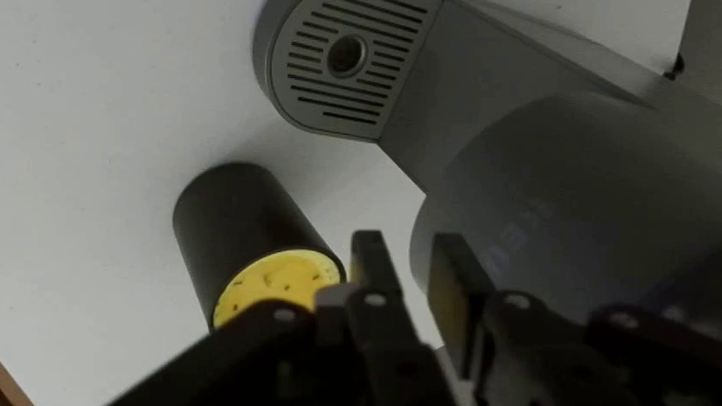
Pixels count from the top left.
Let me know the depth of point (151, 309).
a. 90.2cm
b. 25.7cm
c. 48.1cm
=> c.
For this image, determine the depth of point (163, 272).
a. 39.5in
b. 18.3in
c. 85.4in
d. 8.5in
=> b.
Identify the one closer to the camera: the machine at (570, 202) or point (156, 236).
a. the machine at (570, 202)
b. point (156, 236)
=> a.
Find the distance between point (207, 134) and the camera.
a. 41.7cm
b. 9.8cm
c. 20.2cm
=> a.
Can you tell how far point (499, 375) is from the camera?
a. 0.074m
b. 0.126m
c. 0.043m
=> b.
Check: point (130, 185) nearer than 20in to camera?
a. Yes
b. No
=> a.
